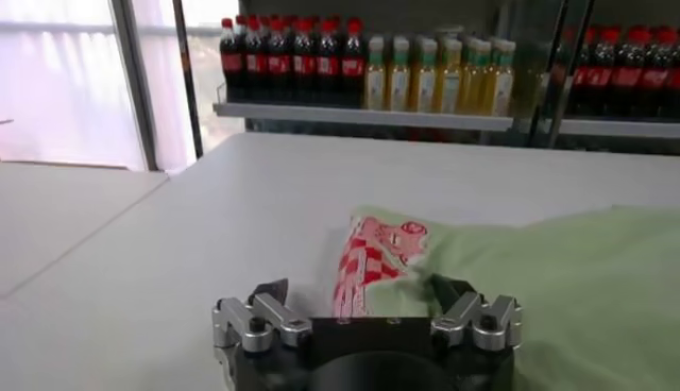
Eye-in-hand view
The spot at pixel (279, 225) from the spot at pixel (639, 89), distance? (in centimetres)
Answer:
115.8 cm
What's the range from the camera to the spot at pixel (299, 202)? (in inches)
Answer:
13.9 in
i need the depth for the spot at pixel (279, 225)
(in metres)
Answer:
0.311 m
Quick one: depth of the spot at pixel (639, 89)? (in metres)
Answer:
0.974 m
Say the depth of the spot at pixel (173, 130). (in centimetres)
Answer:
185.5 cm
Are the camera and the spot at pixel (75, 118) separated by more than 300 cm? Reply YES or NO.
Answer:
NO
